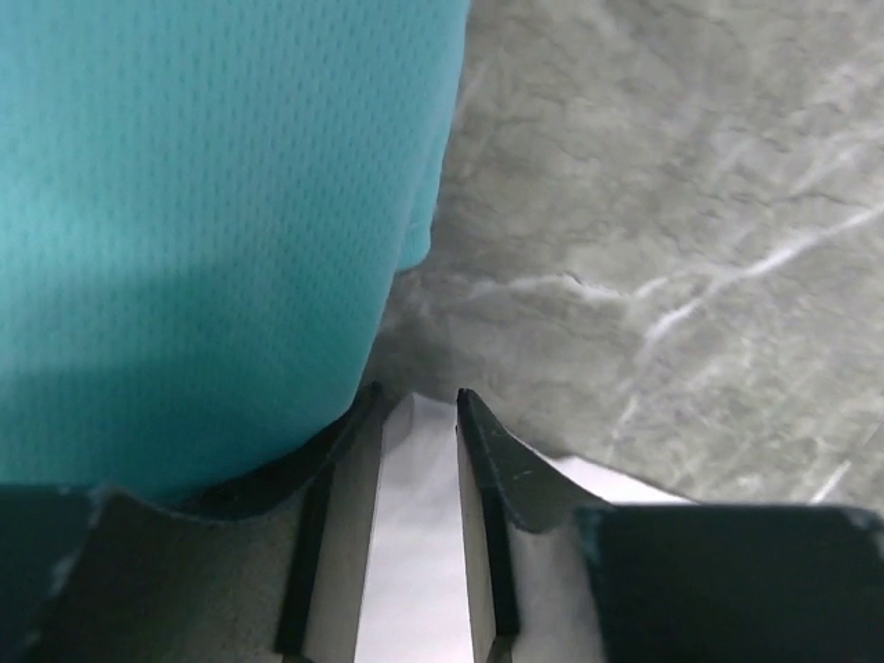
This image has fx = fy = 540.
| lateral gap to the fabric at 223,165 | left by 2.3 cm |
